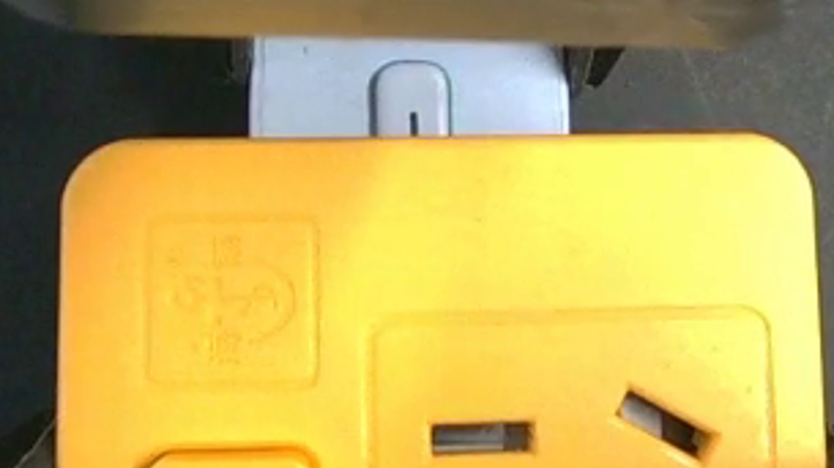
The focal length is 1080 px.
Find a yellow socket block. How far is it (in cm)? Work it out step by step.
Location: (444, 428)
Endpoints: (58, 447), (821, 447)
Size in pixels = 821 - 58 = 763 px
Physical size: about 6.0 cm
Distance = focal length * physical size / size in pixels = 1080 * 6.0 / 763 = 8.5 cm
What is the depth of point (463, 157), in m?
0.09
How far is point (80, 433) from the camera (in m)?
0.08
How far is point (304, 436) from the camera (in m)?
0.08
